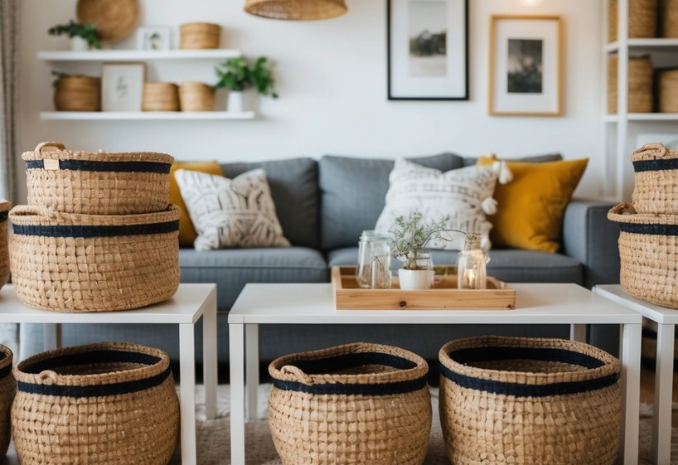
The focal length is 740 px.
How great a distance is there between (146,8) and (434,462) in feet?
8.82

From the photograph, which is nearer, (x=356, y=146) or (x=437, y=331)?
(x=437, y=331)

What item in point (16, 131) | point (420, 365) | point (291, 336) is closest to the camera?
point (420, 365)

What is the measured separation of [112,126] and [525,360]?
8.13 ft

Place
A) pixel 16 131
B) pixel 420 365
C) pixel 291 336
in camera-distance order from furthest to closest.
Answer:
pixel 16 131 > pixel 291 336 > pixel 420 365

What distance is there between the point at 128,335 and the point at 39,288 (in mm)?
908

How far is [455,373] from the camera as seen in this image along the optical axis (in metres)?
1.80

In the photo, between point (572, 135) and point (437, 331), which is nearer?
point (437, 331)

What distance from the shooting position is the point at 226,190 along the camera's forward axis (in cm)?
307

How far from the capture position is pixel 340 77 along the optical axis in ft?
12.2

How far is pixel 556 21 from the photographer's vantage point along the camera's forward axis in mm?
3755

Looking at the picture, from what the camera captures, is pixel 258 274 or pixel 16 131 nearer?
pixel 258 274

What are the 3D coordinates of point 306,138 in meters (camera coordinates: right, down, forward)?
(-0.17, -0.48, 3.73)

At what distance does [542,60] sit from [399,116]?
775mm

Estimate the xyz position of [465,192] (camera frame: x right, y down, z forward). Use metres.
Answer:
(0.51, -0.16, 3.04)

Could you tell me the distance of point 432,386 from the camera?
8.87 feet

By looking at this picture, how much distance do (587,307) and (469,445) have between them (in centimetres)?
51

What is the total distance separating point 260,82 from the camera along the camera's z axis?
358 cm

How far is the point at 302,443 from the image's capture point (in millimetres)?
1739

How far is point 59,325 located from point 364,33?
7.10 ft

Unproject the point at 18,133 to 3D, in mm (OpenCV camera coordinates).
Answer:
(-1577, -489, 3551)

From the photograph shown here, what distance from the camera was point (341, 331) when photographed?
266 cm

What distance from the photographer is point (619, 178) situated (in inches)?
143
